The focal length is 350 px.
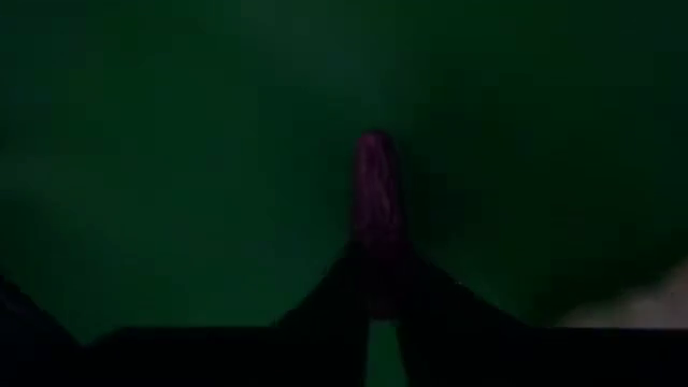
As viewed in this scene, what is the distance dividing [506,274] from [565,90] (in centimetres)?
5.9

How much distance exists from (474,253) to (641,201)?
0.048 m

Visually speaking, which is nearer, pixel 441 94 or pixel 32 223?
pixel 441 94

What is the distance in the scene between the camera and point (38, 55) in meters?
0.146

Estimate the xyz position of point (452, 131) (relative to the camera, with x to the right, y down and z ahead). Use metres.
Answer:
(0.032, -0.020, 0.107)

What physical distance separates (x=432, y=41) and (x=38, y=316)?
0.244 metres

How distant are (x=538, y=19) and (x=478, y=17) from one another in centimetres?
1.5

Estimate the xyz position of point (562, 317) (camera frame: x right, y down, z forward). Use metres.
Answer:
(0.070, 0.039, 0.113)

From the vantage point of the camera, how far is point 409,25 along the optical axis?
0.103 meters

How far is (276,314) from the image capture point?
0.147 metres

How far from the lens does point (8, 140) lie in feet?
0.542

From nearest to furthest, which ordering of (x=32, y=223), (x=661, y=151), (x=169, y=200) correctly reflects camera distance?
(x=661, y=151), (x=169, y=200), (x=32, y=223)

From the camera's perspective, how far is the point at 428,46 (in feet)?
0.338

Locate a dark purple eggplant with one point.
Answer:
[375, 204]

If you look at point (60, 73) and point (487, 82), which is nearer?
point (487, 82)

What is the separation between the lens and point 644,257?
0.335ft

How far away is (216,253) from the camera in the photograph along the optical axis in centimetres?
14.7

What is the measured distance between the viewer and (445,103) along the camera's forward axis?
10.6 centimetres
